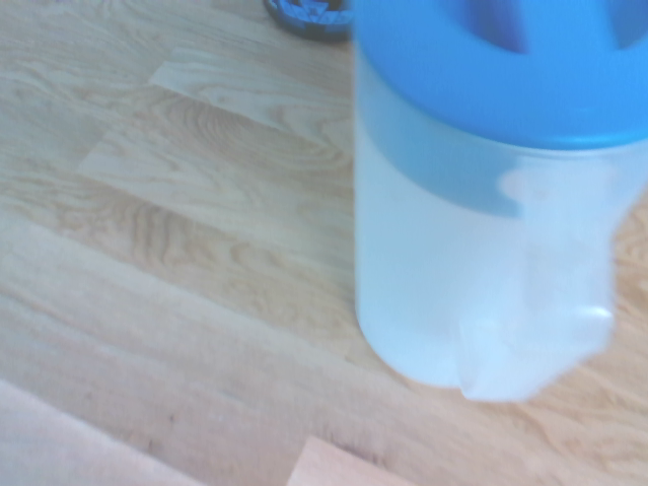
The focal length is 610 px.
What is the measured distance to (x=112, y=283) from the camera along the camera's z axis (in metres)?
0.411

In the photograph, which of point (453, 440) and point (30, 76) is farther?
point (30, 76)

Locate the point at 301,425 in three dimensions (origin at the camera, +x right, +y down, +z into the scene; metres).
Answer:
(-0.013, 0.107, 0.363)

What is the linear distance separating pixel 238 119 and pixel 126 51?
123mm

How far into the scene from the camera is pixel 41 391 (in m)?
0.375

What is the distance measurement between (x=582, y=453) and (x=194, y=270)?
263 mm

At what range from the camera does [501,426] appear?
363 millimetres

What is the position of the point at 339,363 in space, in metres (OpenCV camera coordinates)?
(0.009, 0.075, 0.383)

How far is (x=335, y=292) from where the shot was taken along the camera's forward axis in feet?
1.336

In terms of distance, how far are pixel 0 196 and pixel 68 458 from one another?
200 mm

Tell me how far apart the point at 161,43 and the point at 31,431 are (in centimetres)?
32.3

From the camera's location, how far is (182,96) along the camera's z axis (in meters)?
0.493

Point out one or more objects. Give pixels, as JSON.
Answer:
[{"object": "blue lid", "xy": [497, 101]}]

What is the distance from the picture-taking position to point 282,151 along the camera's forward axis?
46.6cm

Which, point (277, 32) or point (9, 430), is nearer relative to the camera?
point (9, 430)

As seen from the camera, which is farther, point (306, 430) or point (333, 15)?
point (333, 15)

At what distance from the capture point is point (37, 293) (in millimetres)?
407

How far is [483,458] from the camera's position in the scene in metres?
0.354
